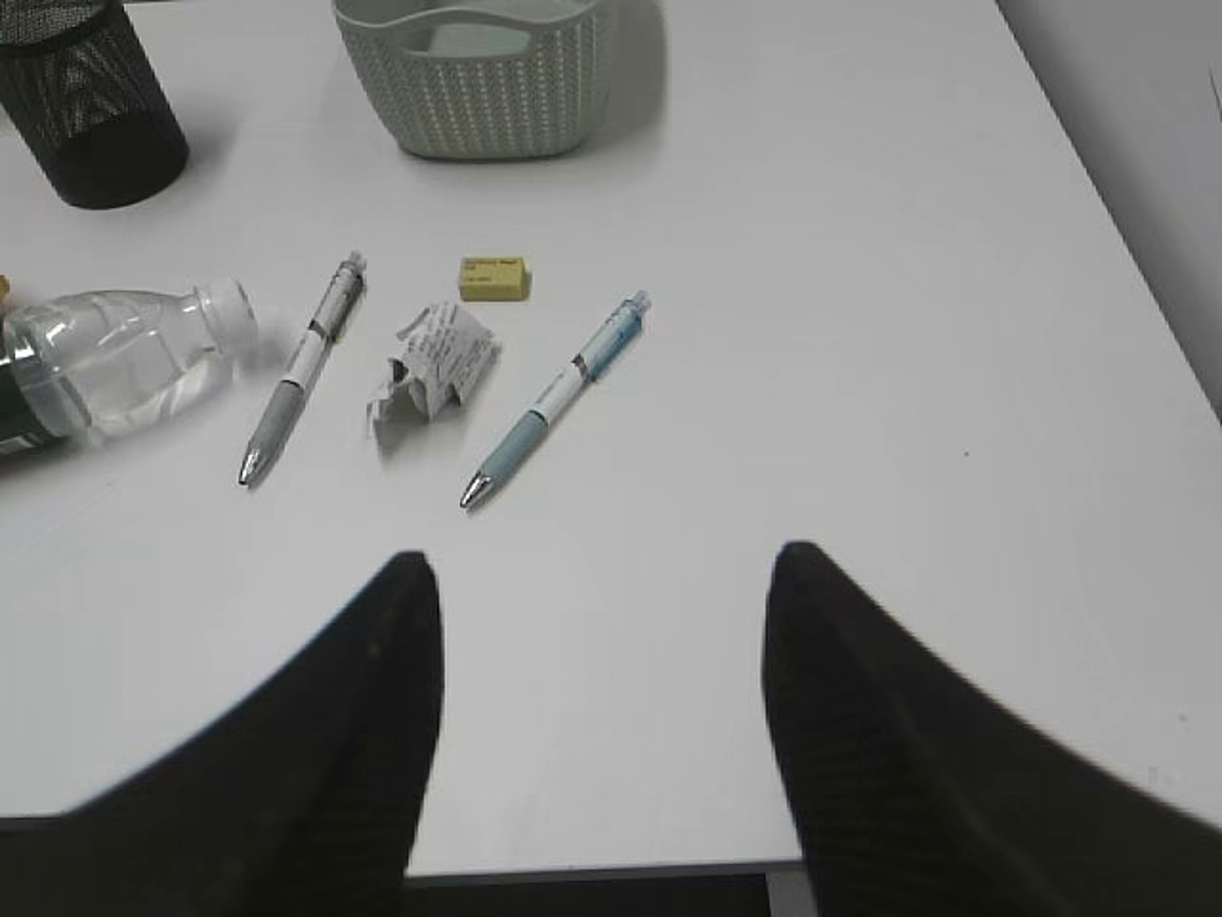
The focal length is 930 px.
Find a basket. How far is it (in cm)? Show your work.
Position in the image: (482, 77)
Endpoints: (361, 80), (608, 80)
Size in the image = 608 - 361 = 247 px
Real size ≈ 13.1 cm
Depth = focal length * real size / size in the image = 930 * 13.1 / 247 = 49.3 cm
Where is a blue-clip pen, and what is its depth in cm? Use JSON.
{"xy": [621, 325], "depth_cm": 44.7}
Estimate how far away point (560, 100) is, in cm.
50.3
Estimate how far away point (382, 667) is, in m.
0.093
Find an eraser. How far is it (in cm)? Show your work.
Position in the image: (485, 277)
Endpoints: (461, 279), (527, 279)
Size in the image = 527 - 461 = 66 px
Real size ≈ 3.4 cm
Depth = focal length * real size / size in the image = 930 * 3.4 / 66 = 47.9 cm
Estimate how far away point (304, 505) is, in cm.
40.2
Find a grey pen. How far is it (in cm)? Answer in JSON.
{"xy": [281, 411], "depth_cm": 42.4}
